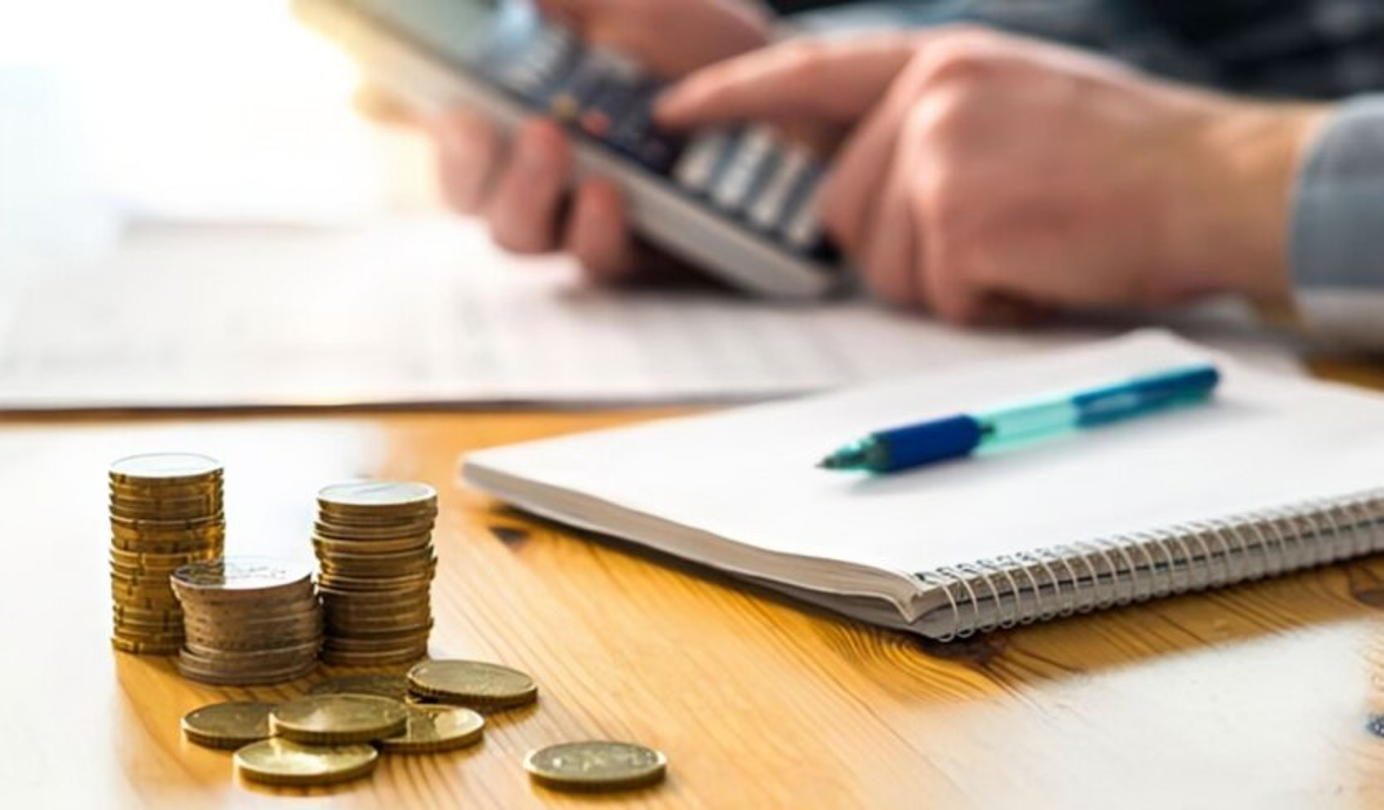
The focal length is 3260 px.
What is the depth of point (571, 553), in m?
0.724
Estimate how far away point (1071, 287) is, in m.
1.001
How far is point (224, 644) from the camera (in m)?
0.641
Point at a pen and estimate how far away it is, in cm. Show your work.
Pixel: (1024, 422)
Edge pixels: (818, 465), (1217, 379)
Size in the image = √((1217 - 818)² + (465 - 379)²) = 408 px
Real size ≈ 9.7 cm
Distance from the camera = focal length × real size / size in the image = 3260 × 9.7 / 408 = 77.5 cm
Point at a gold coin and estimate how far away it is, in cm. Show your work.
Pixel: (596, 766)
Edge pixels: (525, 766), (666, 766)
Size in the image = 666 - 525 = 141 px
Real size ≈ 2.6 cm
Distance from the camera = focal length × real size / size in the image = 3260 × 2.6 / 141 = 60.1 cm
